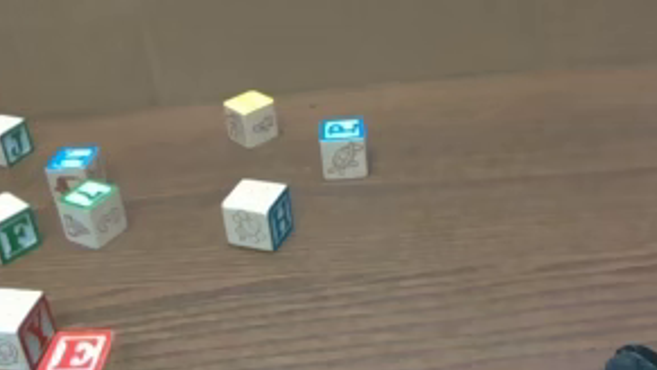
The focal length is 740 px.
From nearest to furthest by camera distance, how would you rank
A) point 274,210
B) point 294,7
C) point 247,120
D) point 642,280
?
point 642,280 < point 274,210 < point 247,120 < point 294,7

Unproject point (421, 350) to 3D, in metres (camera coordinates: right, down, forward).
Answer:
(0.042, 0.077, 0.362)

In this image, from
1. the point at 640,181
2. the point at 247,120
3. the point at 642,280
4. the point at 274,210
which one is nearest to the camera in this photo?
the point at 642,280

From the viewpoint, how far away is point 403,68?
0.616 m

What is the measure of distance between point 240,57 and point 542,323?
13.59 inches

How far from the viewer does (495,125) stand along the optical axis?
546mm

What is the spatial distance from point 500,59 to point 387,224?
0.228 m

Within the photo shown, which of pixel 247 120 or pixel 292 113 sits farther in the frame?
pixel 292 113

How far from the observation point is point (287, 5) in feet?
1.927

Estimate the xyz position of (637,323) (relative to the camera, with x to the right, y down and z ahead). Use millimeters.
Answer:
(143, 63, 366)

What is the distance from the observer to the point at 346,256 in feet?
1.410

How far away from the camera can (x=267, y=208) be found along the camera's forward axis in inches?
16.75

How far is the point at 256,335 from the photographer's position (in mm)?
379

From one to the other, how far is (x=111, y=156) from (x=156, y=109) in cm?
8.4

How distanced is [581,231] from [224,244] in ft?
0.672

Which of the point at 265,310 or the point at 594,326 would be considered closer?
the point at 594,326

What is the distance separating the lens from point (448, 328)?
37.4cm

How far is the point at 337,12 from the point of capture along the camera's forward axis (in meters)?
0.590

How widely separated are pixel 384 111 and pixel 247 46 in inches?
5.04

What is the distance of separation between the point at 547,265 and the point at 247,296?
161 mm

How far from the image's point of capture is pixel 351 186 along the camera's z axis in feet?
1.613

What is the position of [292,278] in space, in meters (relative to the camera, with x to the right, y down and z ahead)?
(-0.021, 0.051, 0.416)

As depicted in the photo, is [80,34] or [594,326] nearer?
[594,326]
